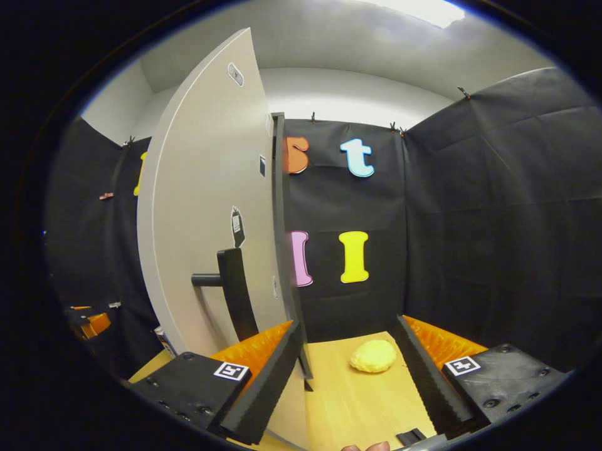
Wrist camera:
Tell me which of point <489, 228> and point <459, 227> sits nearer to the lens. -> point <489, 228>
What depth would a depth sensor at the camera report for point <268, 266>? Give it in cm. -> 34.0cm
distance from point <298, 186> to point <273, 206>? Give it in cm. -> 56.3cm
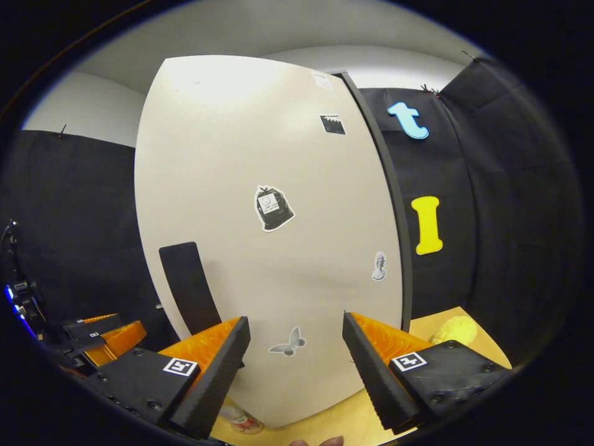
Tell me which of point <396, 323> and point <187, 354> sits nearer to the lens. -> point <187, 354>
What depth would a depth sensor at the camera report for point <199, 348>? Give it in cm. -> 8.0cm
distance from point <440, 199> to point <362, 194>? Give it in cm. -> 73.7cm
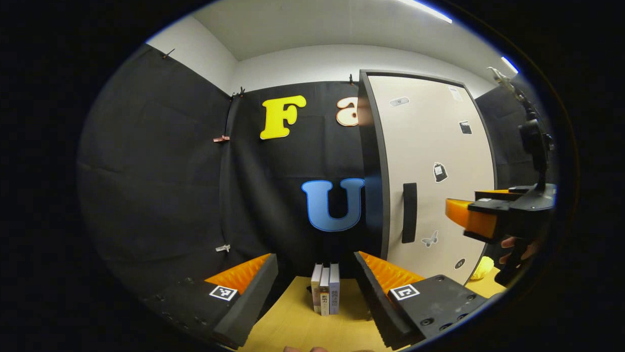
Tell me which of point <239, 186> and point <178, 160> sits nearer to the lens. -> point <178, 160>
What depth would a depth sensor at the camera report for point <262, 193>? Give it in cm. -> 82.7cm
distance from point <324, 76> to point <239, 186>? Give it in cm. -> 96.4cm
